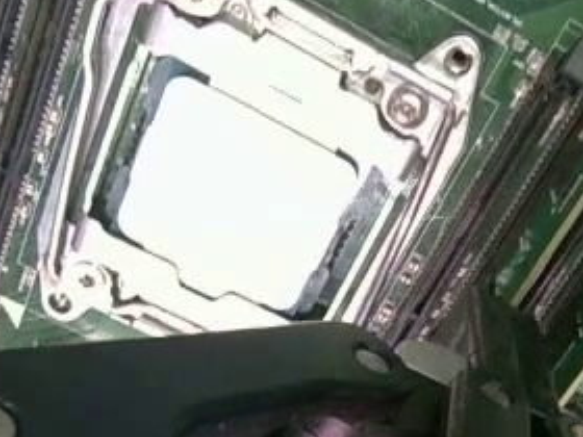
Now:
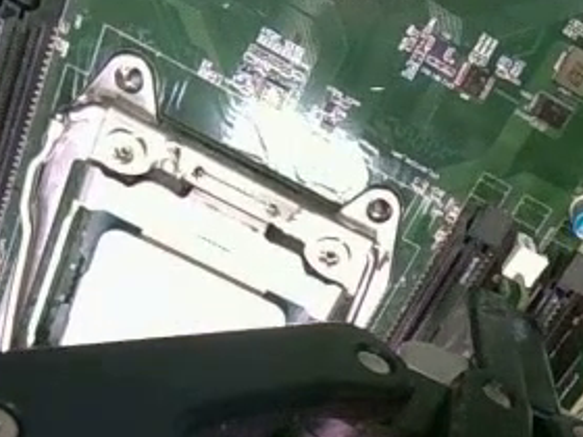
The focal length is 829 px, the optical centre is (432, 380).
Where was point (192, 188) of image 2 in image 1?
[265, 32]
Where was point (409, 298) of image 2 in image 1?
[484, 162]
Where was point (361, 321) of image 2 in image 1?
[434, 186]
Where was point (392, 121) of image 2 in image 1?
out of view
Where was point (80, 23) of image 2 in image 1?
out of view
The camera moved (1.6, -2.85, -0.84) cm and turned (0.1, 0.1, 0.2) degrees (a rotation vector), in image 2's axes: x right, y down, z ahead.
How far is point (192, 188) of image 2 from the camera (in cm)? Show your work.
Same point in image 1: (265, 32)
Lens distortion: small
Without the rotation = (265, 32) rotated by (-0.1, -0.1, -0.2) degrees = (262, 34)
Shift in y = 34 - 188 = -154 px
Pixels from centre = 34 - 380 = -346 px
Depth = (focal length × move down - pixels from centre × move ahead) / shift = (829 × (-2.85) - (-346) × (-0.84)) / (-154) = (-2362.65 - 290.64) / (-154) = -2653.29 / (-154) = 17.2 cm
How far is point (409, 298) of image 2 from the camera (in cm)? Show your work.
Same point in image 1: (484, 162)
Lens distortion: small
Without the rotation = (484, 162) rotated by (-0.1, -0.1, -0.2) degrees = (482, 163)
Shift in y = 163 - 298 = -135 px
Pixels from centre = 163 - 380 = -217 px
Depth = (focal length × move down - pixels from centre × move ahead) / shift = (829 × (-2.85) - (-217) × (-0.84)) / (-135) = (-2362.65 - 182.28) / (-135) = -2544.93 / (-135) = 18.9 cm
